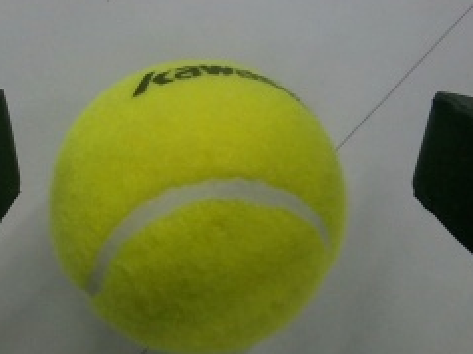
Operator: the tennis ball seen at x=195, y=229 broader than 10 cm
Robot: nope
